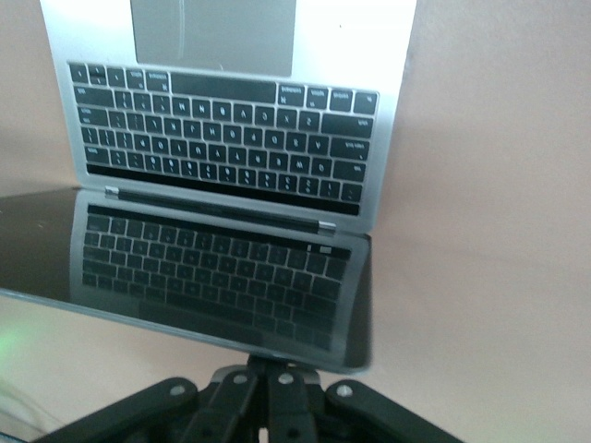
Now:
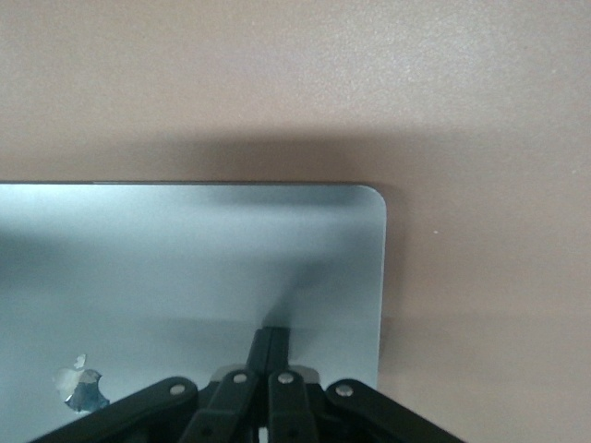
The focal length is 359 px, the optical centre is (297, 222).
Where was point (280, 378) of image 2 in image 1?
on the gripper
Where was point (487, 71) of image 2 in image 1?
out of view
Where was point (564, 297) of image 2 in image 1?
[520, 37]
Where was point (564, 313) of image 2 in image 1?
[518, 49]
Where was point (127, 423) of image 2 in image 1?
on the gripper
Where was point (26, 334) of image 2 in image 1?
[180, 54]
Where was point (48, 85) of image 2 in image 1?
out of view
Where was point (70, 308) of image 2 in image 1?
[213, 33]
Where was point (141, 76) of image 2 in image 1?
out of view
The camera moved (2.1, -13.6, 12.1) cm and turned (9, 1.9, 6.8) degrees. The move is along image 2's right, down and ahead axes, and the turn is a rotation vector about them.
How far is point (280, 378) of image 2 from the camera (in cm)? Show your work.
Same point in image 1: it moves with the camera, so can't triangulate
Depth ≈ 11.5 cm
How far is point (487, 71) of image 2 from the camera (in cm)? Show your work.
Same point in image 1: out of view, so can't triangulate
Depth ≈ 12.8 cm
